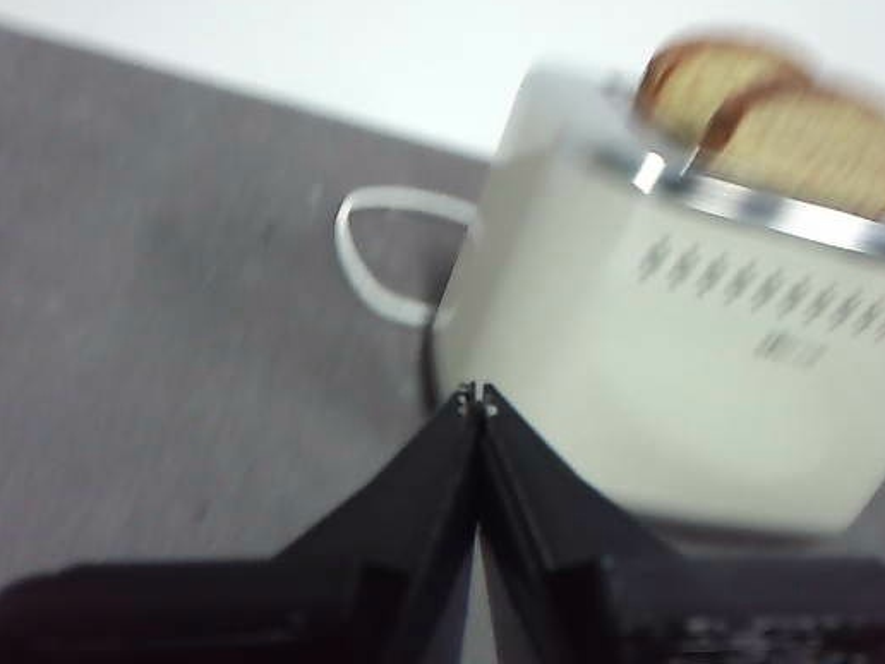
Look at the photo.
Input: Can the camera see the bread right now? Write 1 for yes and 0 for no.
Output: 1
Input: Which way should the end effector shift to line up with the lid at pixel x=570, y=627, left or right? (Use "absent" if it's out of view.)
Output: absent
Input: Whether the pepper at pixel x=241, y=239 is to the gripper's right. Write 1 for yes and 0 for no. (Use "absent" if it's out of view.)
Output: absent
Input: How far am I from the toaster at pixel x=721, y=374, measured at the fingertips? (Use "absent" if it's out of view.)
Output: It's 23.7 cm.
